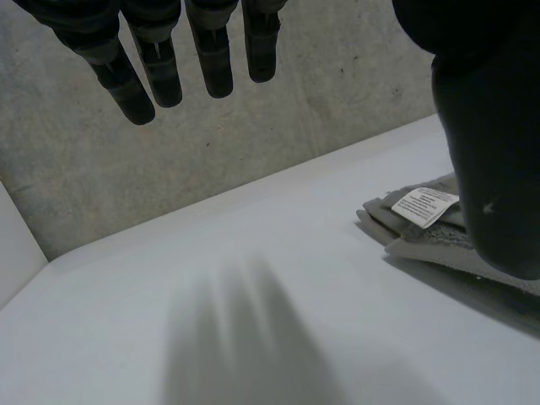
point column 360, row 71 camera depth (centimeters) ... 69
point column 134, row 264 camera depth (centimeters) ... 44
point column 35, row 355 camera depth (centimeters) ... 30
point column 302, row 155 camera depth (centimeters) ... 70
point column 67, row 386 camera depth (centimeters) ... 24
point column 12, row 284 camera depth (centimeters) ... 49
